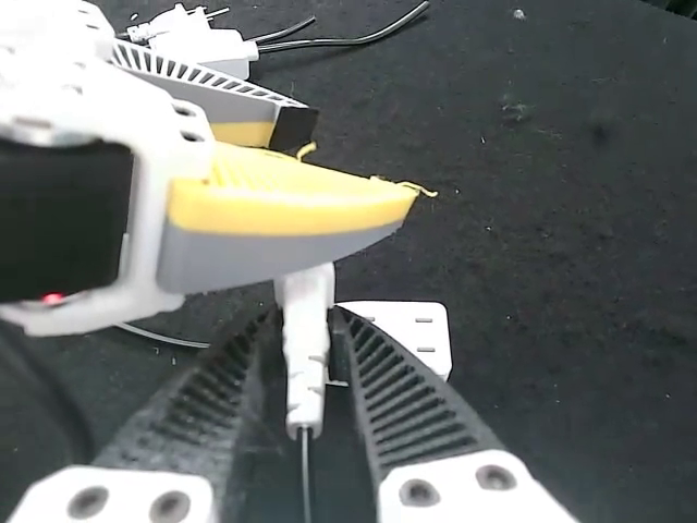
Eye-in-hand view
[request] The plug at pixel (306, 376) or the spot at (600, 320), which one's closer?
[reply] plug at pixel (306, 376)
